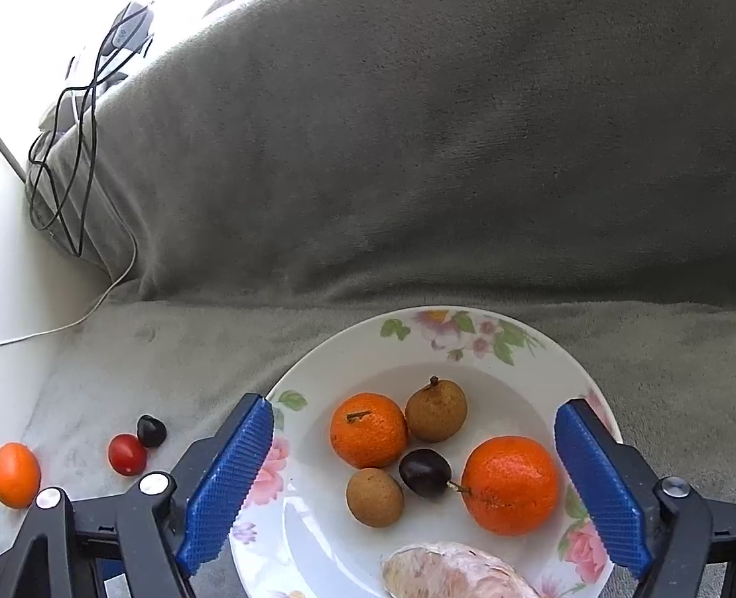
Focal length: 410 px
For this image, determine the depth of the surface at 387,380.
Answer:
Approximately 20.6cm.
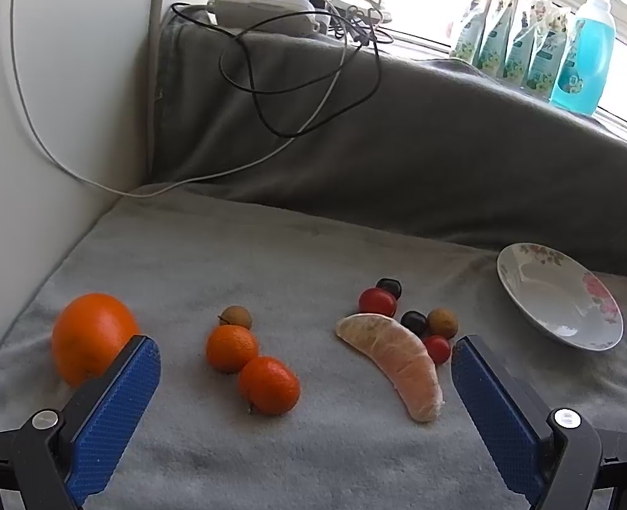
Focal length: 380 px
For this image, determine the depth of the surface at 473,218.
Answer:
Approximately 47.5cm.
